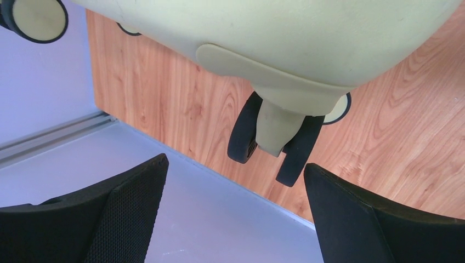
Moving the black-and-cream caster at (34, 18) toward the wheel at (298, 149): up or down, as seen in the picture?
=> down
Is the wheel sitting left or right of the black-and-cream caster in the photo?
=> right
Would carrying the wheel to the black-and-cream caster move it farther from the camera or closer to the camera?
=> farther
